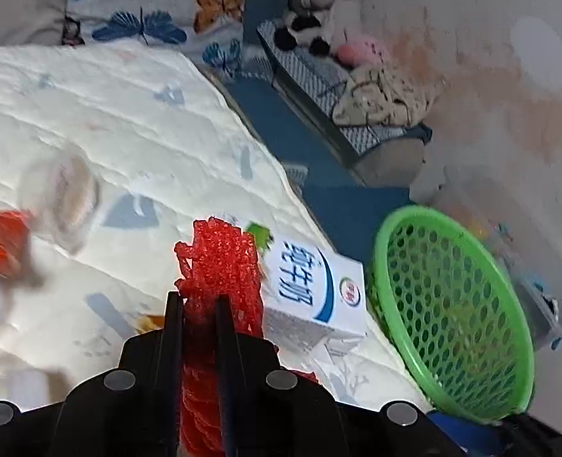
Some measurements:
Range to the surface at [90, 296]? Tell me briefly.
Close to 22.2 cm.
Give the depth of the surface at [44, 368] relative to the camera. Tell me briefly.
Roughly 17.8 cm.
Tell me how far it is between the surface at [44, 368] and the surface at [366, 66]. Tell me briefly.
Approximately 114.3 cm.
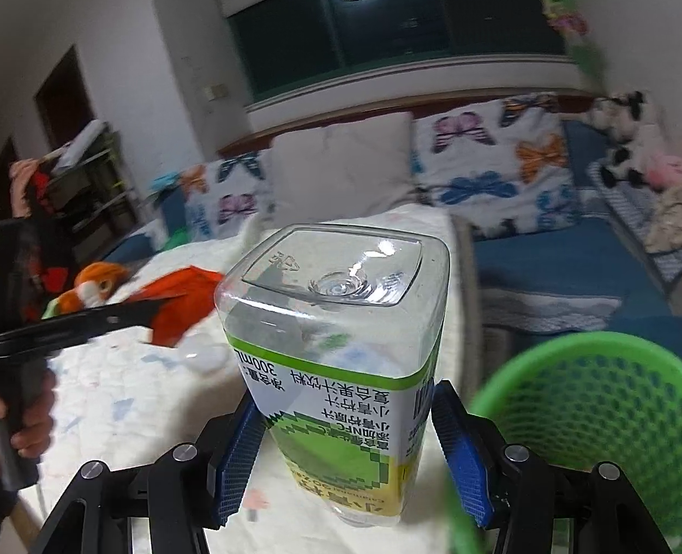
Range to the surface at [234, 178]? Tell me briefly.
Close to 133.8 cm.
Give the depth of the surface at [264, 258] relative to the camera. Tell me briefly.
Roughly 8.5 cm.
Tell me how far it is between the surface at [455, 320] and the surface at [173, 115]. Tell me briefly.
Approximately 183.7 cm.
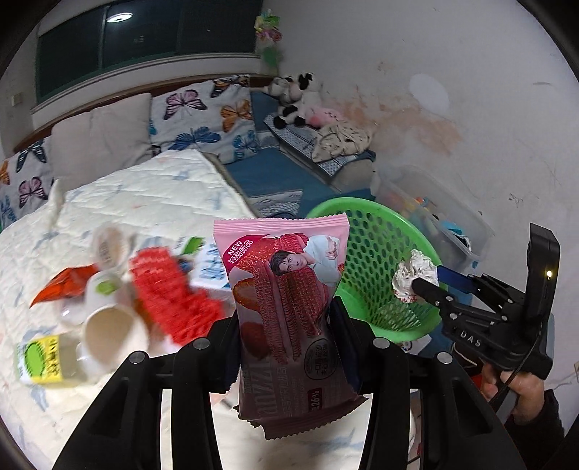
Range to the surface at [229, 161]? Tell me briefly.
Close to 108.3 cm.
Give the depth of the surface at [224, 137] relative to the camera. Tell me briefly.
Roughly 100.9 cm.
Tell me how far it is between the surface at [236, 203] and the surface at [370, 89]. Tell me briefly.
Approximately 96.6 cm.
